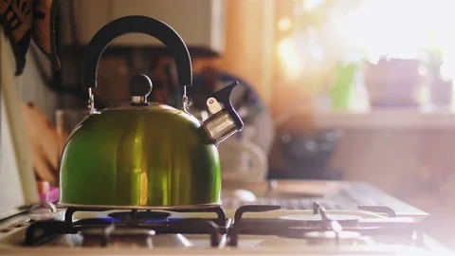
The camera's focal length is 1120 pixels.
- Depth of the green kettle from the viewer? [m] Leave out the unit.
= 1.34
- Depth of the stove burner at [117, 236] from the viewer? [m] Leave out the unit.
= 1.16
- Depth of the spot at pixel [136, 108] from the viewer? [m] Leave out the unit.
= 1.38
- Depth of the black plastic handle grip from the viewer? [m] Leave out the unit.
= 1.40
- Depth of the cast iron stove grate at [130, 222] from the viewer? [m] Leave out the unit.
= 1.26
